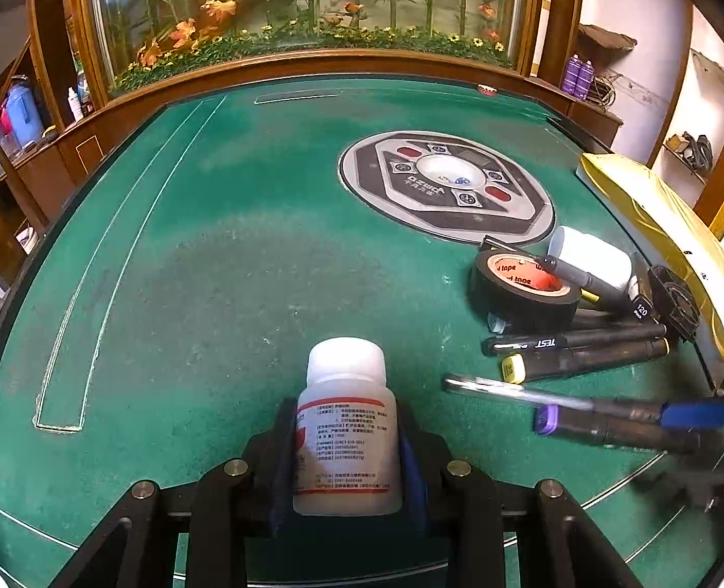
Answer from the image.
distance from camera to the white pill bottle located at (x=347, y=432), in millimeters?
86 mm
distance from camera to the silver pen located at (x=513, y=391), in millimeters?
129 mm
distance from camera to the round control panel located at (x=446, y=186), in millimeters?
240 mm
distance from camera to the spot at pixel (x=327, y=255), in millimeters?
183 mm
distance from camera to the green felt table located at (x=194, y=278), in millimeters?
169 mm
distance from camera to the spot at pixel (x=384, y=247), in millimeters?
189 mm
